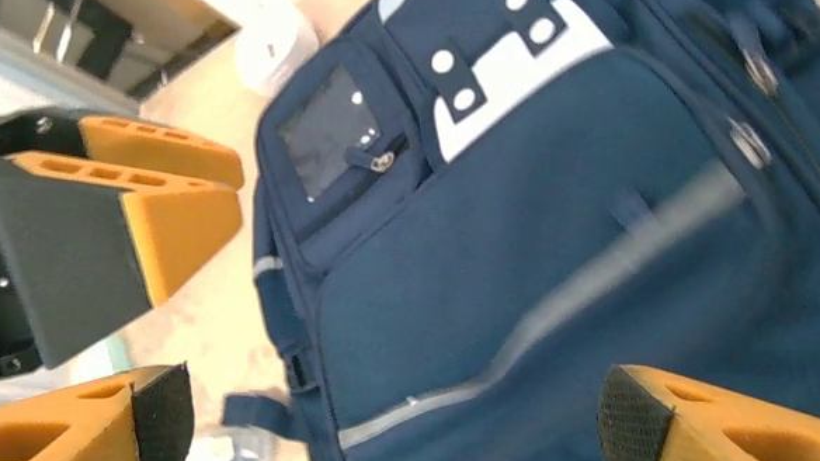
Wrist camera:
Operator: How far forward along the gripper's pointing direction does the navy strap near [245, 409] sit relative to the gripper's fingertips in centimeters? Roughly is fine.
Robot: 24 centimetres
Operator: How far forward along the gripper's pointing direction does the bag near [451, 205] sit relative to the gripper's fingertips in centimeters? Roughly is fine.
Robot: 21 centimetres
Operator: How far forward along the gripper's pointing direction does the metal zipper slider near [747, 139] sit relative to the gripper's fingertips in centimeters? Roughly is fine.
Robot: 14 centimetres
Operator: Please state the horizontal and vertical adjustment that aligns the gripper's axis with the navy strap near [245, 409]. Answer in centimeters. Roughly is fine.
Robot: left by 12 centimetres and down by 28 centimetres
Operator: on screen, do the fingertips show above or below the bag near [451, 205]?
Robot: below
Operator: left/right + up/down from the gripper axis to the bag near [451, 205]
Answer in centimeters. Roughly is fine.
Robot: right by 3 centimetres and down by 8 centimetres
